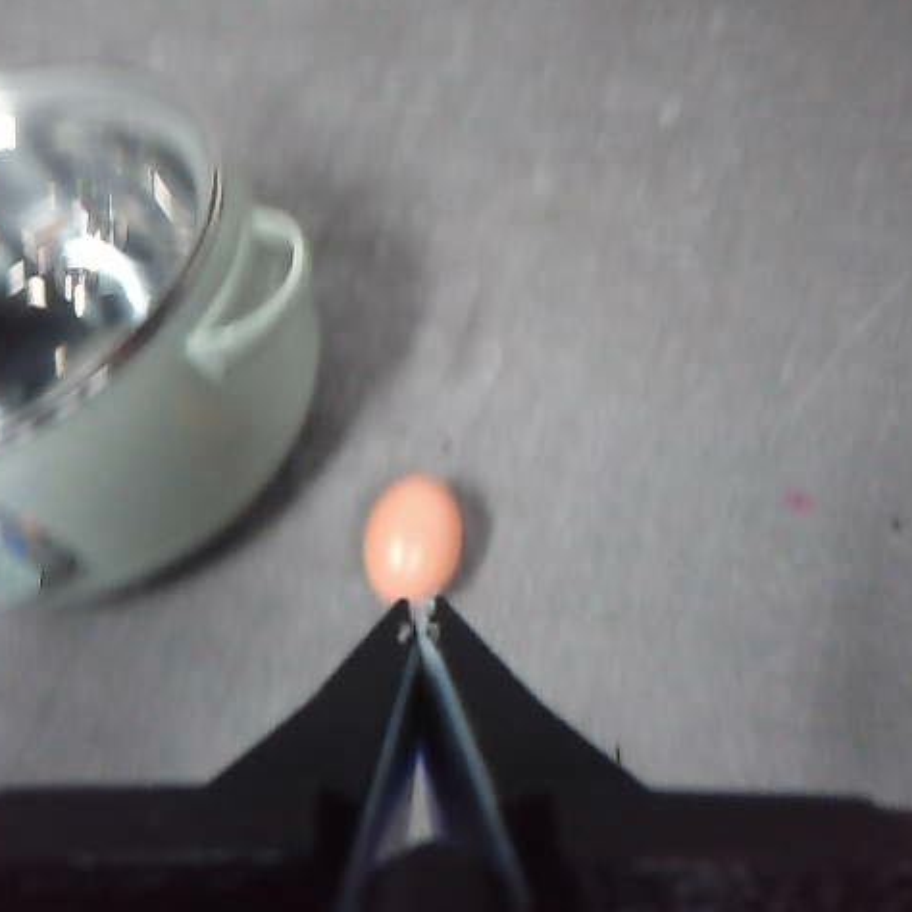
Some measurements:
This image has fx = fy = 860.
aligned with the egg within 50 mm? No.
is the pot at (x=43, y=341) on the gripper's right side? No.
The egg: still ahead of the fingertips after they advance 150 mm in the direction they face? Yes.
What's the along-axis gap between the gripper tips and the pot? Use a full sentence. The along-axis distance from the fingertips to the pot works out to 368 mm.
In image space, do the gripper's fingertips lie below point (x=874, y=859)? No.
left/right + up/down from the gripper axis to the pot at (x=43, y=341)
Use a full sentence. The in-plane displacement from the gripper axis to the pot at (x=43, y=341) amounts to 213 mm left and 47 mm down.
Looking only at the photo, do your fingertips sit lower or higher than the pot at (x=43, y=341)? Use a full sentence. In the photo, the fingertips appear lower than the pot at (x=43, y=341).
